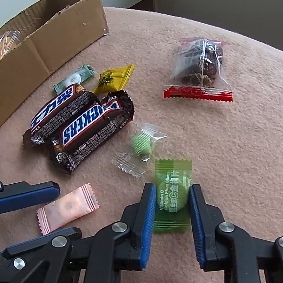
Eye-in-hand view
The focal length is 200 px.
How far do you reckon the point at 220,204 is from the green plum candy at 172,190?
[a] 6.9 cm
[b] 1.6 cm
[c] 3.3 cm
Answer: [c]
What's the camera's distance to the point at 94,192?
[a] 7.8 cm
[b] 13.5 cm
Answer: [b]
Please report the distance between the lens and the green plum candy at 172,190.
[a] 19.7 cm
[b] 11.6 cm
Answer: [b]
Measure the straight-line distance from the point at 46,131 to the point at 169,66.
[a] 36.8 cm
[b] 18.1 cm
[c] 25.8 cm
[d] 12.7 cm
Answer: [d]
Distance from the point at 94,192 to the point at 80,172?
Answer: 2.0 cm
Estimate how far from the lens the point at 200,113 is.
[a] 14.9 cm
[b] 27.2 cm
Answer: [a]
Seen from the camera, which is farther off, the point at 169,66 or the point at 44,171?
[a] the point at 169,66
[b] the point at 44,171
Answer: [a]
